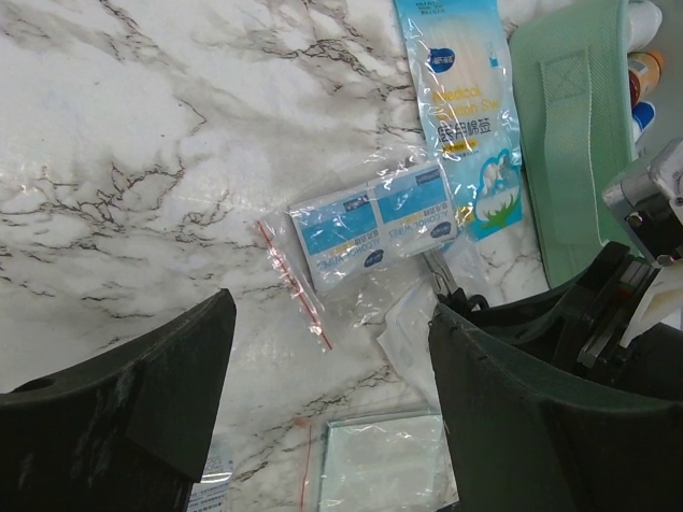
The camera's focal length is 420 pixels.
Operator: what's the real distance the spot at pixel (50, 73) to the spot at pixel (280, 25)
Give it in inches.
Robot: 4.4
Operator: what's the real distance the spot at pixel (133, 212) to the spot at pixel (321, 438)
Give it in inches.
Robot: 6.5
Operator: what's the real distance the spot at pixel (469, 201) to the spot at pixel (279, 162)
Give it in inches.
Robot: 5.8
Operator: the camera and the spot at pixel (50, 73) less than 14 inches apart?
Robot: yes
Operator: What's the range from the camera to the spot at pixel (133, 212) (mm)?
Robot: 187
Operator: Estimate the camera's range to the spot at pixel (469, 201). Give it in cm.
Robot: 30.2
